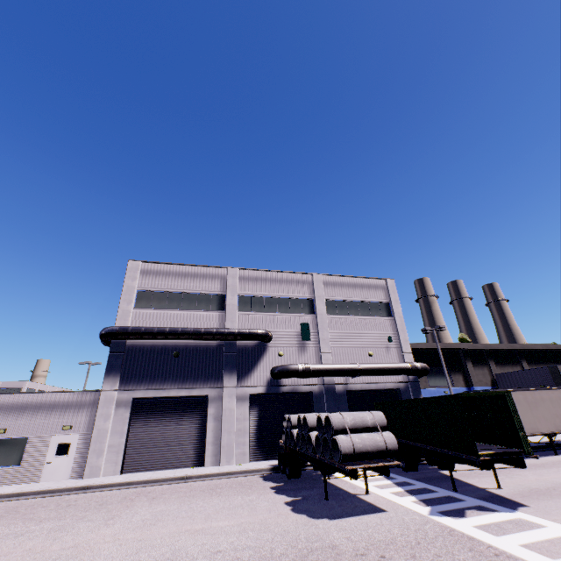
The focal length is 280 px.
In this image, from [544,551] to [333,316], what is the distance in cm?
1931

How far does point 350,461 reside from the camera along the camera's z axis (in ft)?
33.0

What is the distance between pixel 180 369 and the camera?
20.7 m

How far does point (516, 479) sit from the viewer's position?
12844mm

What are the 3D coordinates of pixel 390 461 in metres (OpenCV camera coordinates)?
(4.07, 6.69, 10.37)

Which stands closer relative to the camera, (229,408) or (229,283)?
(229,408)

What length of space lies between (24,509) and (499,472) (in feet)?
73.4

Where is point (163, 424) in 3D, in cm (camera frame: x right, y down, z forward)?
(-802, 989, 1923)

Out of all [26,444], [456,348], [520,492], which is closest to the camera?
[520,492]

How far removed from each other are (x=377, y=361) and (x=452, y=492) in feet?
44.0

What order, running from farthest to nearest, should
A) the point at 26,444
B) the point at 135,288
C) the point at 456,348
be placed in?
the point at 456,348, the point at 135,288, the point at 26,444

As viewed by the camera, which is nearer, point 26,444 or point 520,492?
point 520,492

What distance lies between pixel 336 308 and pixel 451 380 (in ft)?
77.9

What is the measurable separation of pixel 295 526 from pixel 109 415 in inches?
591

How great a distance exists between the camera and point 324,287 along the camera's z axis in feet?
87.8

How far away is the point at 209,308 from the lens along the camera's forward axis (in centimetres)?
2333

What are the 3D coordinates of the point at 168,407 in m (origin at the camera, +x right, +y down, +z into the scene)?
(-7.87, 8.92, 19.75)

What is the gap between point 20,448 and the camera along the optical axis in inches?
664

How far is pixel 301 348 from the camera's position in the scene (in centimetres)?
2362

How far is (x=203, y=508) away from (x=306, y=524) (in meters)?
4.53

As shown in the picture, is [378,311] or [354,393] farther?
[378,311]

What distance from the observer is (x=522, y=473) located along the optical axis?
45.5 ft

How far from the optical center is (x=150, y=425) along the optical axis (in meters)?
19.0
